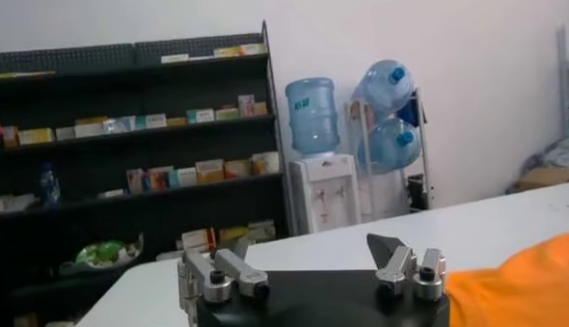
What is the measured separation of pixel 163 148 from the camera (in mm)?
1842

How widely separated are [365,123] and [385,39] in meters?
0.678

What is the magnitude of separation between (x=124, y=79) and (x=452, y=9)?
208.1 centimetres

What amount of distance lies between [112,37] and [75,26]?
0.584 feet

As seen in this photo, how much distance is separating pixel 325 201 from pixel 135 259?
3.516 feet

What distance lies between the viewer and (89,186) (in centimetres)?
179.4

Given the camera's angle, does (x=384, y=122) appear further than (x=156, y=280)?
Yes

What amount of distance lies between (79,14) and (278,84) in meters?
1.114

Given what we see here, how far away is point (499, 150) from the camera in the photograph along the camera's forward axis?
2.200 metres

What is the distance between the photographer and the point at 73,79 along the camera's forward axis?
1500 mm

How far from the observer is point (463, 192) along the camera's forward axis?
2.169 meters

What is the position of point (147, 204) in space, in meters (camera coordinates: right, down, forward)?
(-0.784, 0.231, 1.836)

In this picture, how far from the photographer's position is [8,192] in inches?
68.37

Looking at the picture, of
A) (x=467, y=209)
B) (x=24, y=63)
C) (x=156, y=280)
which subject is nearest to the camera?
(x=156, y=280)

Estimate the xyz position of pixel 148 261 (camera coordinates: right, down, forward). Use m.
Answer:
(-0.729, 0.526, 1.715)

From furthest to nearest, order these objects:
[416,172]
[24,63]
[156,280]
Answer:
[416,172], [24,63], [156,280]

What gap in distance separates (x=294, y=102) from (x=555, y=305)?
146.2 centimetres

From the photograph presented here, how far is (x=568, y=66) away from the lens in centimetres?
218.6

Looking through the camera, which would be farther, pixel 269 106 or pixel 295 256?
pixel 269 106

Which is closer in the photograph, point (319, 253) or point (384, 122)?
point (319, 253)

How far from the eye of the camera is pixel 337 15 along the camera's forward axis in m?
1.951

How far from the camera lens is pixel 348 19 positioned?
196.6 centimetres

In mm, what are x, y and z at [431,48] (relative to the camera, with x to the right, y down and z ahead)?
(982, -765, 2068)
